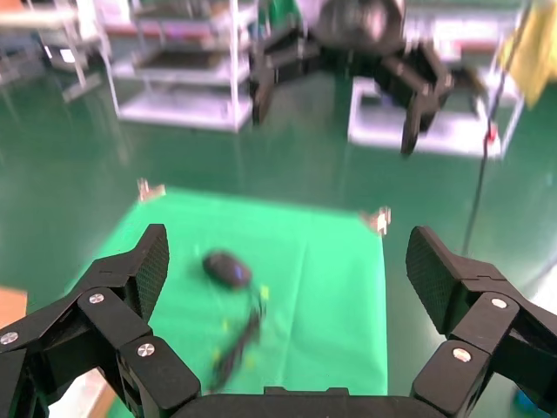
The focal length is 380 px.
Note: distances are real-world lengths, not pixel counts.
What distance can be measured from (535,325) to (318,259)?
0.64 m

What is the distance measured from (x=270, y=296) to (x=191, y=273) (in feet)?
0.51

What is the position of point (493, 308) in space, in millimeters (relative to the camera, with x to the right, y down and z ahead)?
(58, 27, 103)

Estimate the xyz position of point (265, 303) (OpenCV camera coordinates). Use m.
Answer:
(-0.024, 0.164, 0.655)

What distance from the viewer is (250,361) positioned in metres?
0.57

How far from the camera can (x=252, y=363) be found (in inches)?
22.47

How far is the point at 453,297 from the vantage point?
12.5 centimetres

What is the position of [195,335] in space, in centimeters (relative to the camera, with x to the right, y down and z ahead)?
(-13.5, 20.5, 60.5)

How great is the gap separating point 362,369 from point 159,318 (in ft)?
1.10

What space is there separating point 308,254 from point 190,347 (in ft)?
0.93

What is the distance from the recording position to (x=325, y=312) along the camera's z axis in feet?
2.11

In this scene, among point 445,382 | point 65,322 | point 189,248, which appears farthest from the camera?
point 189,248

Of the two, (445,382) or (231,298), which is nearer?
(445,382)

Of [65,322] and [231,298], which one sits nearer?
[65,322]

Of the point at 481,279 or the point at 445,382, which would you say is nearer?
the point at 445,382

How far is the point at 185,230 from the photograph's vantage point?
2.598 feet

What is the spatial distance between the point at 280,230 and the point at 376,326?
0.908 ft

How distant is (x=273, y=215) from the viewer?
832 mm

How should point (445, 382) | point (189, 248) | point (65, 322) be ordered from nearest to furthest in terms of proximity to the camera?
point (445, 382), point (65, 322), point (189, 248)

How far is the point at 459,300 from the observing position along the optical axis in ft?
0.40

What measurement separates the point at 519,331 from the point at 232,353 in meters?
0.53

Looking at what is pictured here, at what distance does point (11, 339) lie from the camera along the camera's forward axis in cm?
9.0

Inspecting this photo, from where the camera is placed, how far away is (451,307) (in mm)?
127
